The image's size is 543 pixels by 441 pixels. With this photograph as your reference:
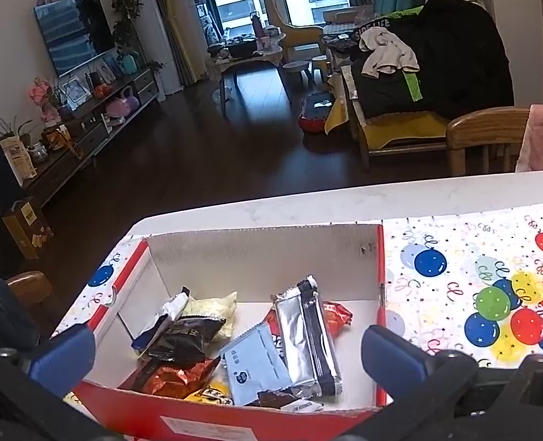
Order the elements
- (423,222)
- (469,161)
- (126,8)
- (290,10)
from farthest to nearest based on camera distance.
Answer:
(290,10) → (126,8) → (469,161) → (423,222)

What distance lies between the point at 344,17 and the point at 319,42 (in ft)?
1.382

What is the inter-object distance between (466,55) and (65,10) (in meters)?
3.426

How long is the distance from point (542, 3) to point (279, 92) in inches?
103.46

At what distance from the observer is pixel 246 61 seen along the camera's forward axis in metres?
3.308

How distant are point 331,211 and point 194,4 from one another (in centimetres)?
474.3

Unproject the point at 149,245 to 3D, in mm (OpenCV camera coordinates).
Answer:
(-150, 30, 491)

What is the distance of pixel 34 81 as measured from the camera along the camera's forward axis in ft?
9.277

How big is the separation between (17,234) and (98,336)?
2186 millimetres

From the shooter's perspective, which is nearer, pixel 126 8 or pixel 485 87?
pixel 485 87

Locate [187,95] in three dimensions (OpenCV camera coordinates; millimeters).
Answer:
(-944, -1441, 4514)

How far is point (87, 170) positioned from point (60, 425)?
3501 millimetres

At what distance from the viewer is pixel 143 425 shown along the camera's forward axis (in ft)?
1.110

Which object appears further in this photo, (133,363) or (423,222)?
(423,222)

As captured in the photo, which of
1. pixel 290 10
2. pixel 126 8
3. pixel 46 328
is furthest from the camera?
pixel 290 10

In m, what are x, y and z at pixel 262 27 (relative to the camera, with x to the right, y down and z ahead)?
(-0.058, -2.027, 4.001)

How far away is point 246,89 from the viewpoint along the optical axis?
4136mm

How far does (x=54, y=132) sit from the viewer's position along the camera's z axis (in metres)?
2.783

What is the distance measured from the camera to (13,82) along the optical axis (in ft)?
8.454

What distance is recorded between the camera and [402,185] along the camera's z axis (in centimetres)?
66.8

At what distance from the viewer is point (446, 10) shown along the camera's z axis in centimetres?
169.3

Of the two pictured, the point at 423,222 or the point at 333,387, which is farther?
the point at 423,222

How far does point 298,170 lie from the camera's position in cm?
240.6
